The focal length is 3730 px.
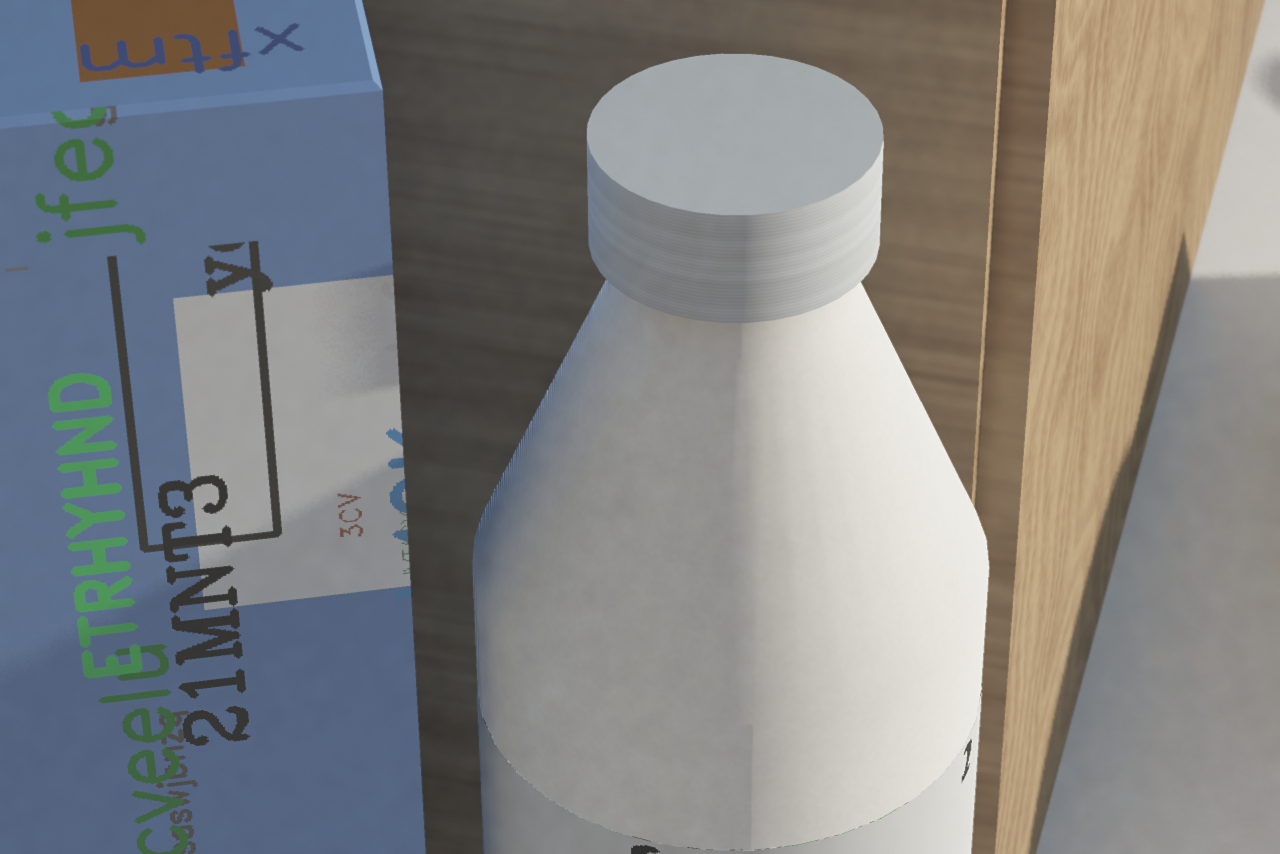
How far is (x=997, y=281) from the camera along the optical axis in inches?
17.33

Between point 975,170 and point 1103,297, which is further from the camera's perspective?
point 1103,297

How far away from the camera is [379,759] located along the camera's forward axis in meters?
0.407

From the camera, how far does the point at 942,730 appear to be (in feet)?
1.323

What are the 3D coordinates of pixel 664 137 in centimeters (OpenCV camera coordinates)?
(0.2, -2.9, 37.6)

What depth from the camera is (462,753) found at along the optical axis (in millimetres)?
505

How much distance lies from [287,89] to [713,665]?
0.252 feet

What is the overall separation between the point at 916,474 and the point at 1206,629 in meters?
0.210

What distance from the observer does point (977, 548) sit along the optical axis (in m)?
0.405

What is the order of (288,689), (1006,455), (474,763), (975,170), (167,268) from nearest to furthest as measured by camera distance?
(167,268) → (288,689) → (975,170) → (1006,455) → (474,763)

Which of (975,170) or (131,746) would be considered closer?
(131,746)

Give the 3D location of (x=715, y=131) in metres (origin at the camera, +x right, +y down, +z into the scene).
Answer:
(0.008, -0.030, 0.377)

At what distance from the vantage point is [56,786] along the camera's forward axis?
0.401 m

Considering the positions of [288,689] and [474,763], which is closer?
[288,689]

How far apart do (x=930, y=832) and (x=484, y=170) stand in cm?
9.7

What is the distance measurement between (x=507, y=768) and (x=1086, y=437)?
5.71 inches

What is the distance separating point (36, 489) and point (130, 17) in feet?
0.161

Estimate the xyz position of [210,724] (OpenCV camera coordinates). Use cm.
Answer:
(-4.6, 3.2, 39.9)

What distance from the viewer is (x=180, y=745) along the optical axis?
1.313 feet

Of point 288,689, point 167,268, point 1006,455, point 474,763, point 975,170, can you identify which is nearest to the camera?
point 167,268

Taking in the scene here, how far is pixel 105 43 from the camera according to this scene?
0.361m

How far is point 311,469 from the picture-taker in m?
0.381

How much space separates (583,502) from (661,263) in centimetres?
3.1
